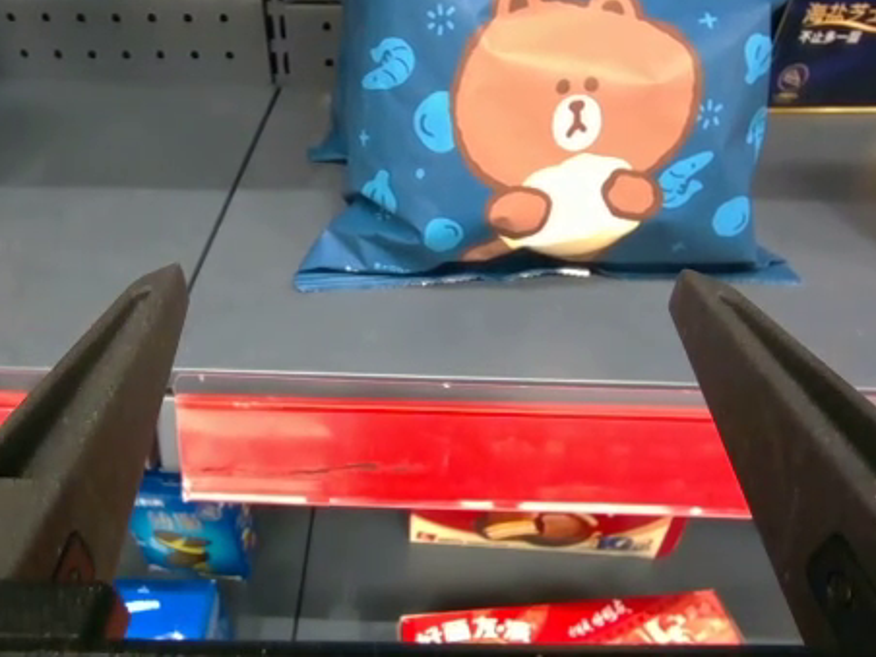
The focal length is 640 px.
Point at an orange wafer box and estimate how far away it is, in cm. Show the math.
Location: (683, 619)
Endpoints: (402, 618), (731, 618)
Apparent size = 731 - 402 = 329 px
True size ≈ 25.2 cm
Distance from the camera = focal length · true size / apparent size = 640 · 25.2 / 329 = 49.0 cm
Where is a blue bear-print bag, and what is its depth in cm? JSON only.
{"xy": [549, 103], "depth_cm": 26.3}
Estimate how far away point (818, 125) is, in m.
0.42
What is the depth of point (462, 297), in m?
0.27
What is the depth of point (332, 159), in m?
0.37
